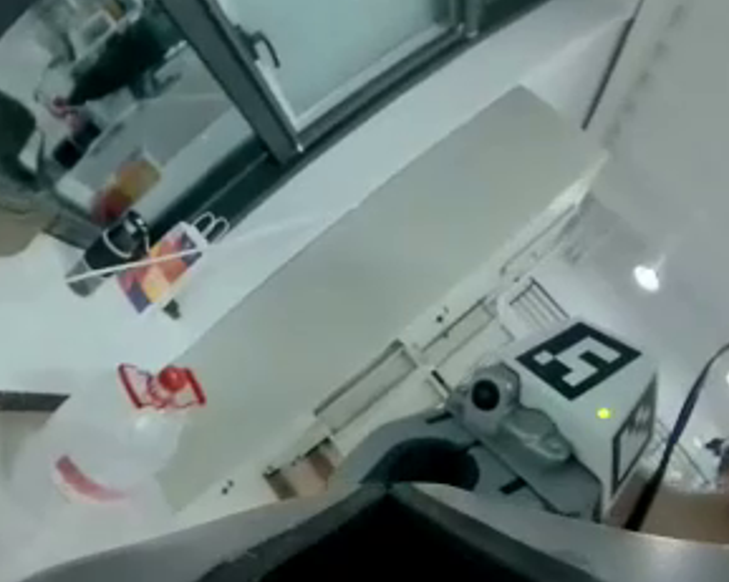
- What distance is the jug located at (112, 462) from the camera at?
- I'd estimate 68.2 centimeters.
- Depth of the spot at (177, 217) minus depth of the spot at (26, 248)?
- The spot at (177, 217) is 58.3 centimeters farther back.
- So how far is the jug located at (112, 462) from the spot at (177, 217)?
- 87.4 centimeters
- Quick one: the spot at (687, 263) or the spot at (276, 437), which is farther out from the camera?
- Looks like the spot at (687, 263).
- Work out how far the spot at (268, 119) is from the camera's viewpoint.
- Depth: 106.8 centimeters.
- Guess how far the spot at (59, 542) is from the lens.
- About 65.7 centimeters.
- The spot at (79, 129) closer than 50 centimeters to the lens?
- no
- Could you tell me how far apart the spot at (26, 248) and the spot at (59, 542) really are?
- Straight line: 69.6 centimeters.
